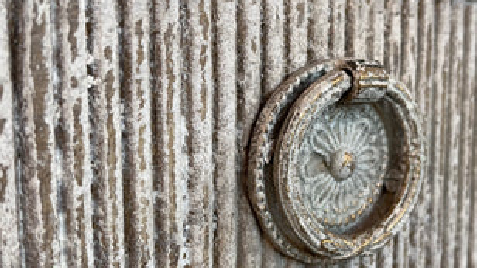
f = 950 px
**Question:** How far back from the lens is the carved rosette near (335,161)?
1) 28.0 cm
2) 13.1 cm
3) 59.9 cm
**Answer:** 1

**Question:** What's the as-the-crow-flies distance from the flower rosette center near (344,163) to the carved rosette near (335,161), in centimeters?
**Answer:** 0.3 cm.

**Question:** longest dimension the flower rosette center
1) 1.5 cm
2) 6.0 cm
3) 3.7 cm
4) 2.3 cm
**Answer:** 3

**Question:** Tell which is farther away: the vertical fluted groove near (37,169) or the flower rosette center.
1) the vertical fluted groove
2) the flower rosette center
**Answer:** 2

